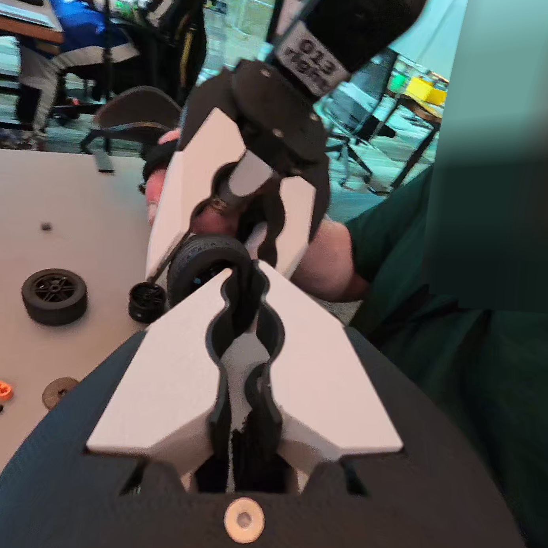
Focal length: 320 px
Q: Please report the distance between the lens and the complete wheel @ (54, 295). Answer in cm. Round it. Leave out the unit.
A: 23
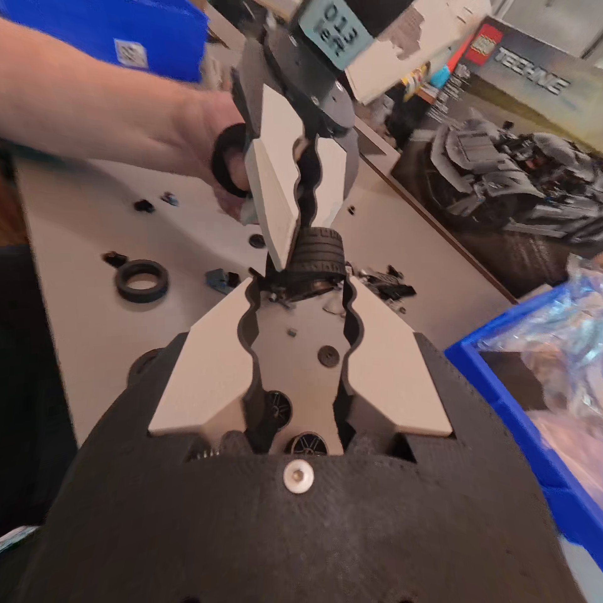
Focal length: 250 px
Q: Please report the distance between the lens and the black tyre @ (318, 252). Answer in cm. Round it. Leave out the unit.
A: 12
